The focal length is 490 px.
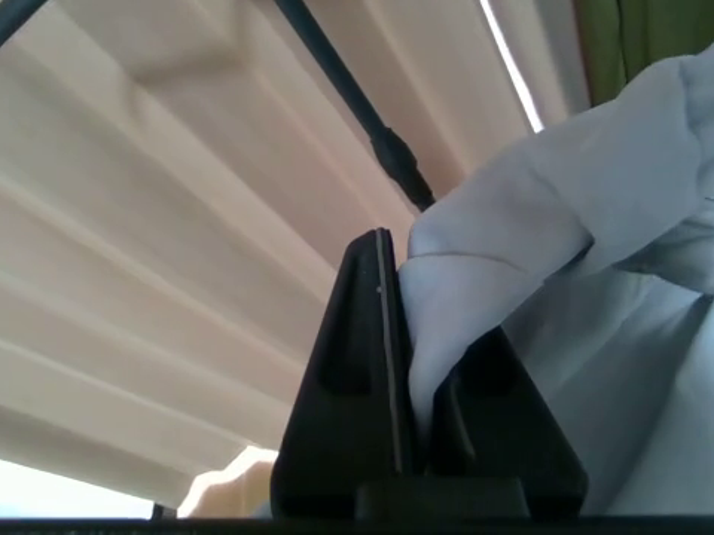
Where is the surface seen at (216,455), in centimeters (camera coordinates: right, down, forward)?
(-42.2, 56.3, 143.7)

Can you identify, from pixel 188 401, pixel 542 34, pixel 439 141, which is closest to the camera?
pixel 542 34

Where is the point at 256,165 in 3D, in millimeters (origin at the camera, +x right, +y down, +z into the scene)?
(-147, -147, 704)

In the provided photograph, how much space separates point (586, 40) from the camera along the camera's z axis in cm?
60.1

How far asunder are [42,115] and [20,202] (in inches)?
6.49

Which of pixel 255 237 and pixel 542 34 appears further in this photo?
pixel 255 237

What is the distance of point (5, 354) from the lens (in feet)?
3.11

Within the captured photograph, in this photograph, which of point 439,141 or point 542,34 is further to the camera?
point 439,141

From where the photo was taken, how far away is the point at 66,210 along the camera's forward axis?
73.7cm

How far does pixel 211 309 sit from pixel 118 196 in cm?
29.7

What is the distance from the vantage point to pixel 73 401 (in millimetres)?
1104

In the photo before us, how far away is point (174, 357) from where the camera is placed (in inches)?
41.50

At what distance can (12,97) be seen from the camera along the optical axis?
61.9cm

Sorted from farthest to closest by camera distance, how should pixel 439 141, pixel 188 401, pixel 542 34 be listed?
pixel 188 401
pixel 439 141
pixel 542 34

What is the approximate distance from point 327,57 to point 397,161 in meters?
0.12

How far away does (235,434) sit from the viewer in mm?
1360

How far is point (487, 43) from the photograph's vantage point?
23.16 inches

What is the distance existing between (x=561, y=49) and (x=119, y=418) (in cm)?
122.1

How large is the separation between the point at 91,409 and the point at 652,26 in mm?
1283

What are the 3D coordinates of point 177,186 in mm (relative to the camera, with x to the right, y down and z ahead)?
(-284, -127, 763)

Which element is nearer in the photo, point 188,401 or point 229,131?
point 229,131

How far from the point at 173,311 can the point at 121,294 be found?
3.86 inches

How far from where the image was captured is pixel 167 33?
1.866 ft
